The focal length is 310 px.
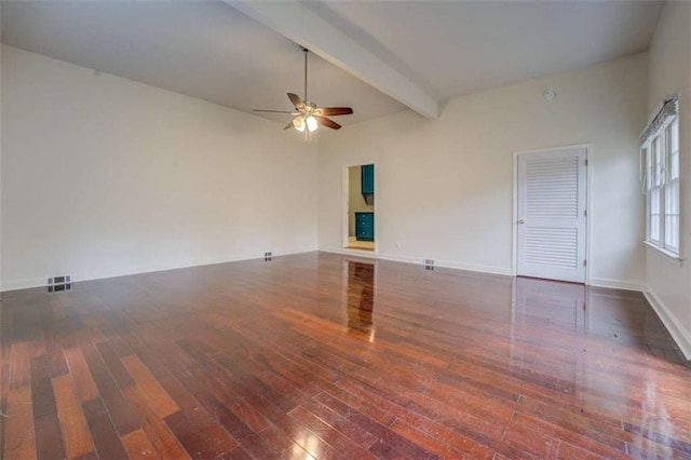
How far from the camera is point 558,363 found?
2.27m

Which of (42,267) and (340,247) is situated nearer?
(42,267)

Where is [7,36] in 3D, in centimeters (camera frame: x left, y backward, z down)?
(423, -388, -242)

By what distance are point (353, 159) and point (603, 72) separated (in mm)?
4682

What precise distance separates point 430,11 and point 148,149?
4.94m

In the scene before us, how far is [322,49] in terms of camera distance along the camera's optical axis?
11.5ft

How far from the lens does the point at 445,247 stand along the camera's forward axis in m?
6.04

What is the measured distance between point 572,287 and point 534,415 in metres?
3.53

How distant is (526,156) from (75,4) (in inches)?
244

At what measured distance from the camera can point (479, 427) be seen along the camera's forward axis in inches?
63.4

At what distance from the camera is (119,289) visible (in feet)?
14.1

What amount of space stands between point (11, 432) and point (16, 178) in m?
4.25

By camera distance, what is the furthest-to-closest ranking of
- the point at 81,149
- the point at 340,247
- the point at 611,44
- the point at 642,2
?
the point at 340,247 > the point at 81,149 > the point at 611,44 > the point at 642,2

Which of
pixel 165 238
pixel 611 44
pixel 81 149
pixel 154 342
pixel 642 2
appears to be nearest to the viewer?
pixel 154 342

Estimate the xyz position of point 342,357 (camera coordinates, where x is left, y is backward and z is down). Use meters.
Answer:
(0.02, -2.37, 0.97)

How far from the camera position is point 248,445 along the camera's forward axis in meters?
1.48

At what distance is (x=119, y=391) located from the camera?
6.31ft

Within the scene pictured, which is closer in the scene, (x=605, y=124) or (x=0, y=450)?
(x=0, y=450)

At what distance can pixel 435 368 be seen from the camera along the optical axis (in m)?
2.20

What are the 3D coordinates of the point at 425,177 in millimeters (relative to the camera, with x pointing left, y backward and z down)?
(-1624, -6273, -1057)

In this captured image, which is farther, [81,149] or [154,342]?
[81,149]

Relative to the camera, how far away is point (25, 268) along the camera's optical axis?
434 cm

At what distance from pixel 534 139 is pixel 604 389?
4146mm
